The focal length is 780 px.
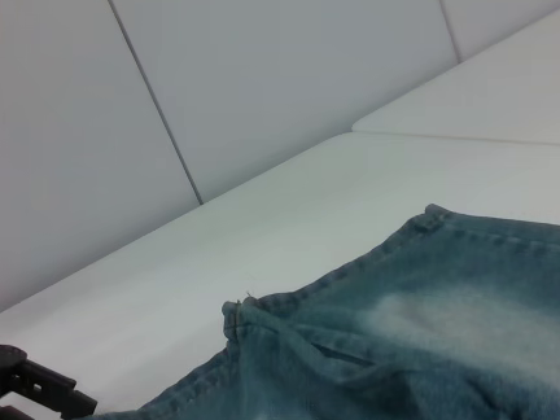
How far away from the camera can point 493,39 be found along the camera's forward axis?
102.4cm

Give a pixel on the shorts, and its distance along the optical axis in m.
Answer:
(433, 385), 0.354 m

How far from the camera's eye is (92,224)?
0.853 m

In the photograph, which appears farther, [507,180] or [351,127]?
[351,127]

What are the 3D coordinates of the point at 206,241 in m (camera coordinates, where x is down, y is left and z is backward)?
(0.031, 0.072, -0.769)

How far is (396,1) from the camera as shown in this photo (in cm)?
95.0

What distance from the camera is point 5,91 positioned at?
2.571 ft

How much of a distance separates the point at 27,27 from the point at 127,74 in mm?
111

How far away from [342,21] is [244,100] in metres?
0.153

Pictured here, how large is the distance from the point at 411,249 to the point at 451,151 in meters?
0.203

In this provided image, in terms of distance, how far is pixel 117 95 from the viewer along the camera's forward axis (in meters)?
0.832

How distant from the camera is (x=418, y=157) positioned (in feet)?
2.482

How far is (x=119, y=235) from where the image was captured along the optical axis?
0.868 m

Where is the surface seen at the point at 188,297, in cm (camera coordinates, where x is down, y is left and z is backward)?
(7.4, 7.7, -65.7)

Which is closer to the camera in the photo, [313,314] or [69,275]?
[313,314]

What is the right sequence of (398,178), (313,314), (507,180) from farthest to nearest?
1. (398,178)
2. (507,180)
3. (313,314)

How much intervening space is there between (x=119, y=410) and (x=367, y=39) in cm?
58.1

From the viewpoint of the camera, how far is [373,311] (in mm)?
488
